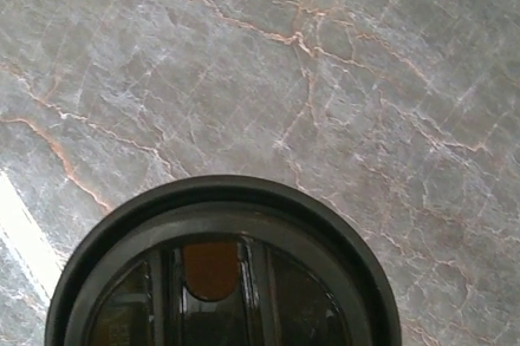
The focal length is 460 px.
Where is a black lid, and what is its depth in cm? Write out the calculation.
Position in the image: (222, 334)
Edges: (46, 343), (400, 343)
Size in the image = 400 − 46 = 354 px
Real size ≈ 8.9 cm
Depth = focal length × real size ÷ size in the image = 460 × 8.9 ÷ 354 = 11.6 cm
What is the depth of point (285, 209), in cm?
11.6
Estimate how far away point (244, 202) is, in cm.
11.6
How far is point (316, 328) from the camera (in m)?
0.11
